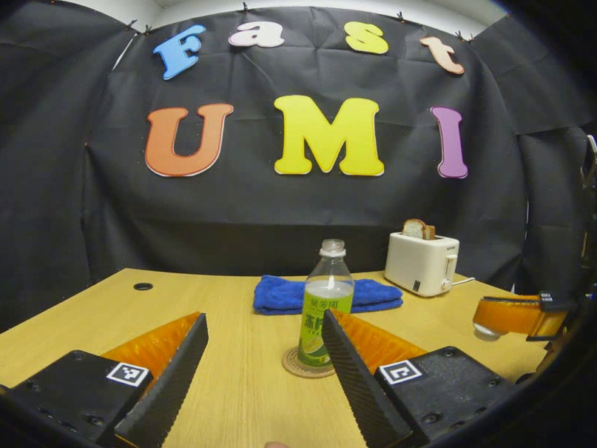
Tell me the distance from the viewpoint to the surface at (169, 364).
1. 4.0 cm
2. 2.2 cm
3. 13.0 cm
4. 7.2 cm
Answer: 4
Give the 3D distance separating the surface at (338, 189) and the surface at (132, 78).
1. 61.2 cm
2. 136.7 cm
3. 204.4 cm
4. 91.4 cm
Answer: 4
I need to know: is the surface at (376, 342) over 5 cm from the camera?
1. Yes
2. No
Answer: 1
